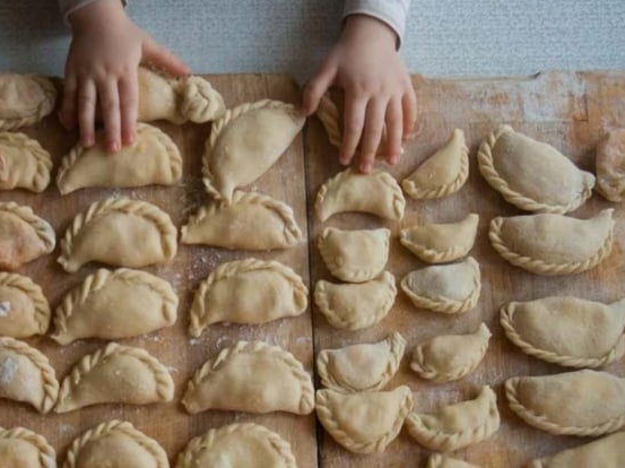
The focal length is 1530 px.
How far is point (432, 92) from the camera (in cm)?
122.6
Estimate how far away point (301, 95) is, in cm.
121.7
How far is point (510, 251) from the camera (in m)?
1.185
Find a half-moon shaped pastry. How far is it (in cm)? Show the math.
Location: (251, 382)
Opposite edges: (188, 384), (311, 380)
Size in the image = √((311 - 188)² + (384 - 380)²) = 123 px
Physical size ≈ 9.3 cm
Distance from the camera = focal length × physical size / size in the image = 1530 × 9.3 / 123 = 115.7 cm
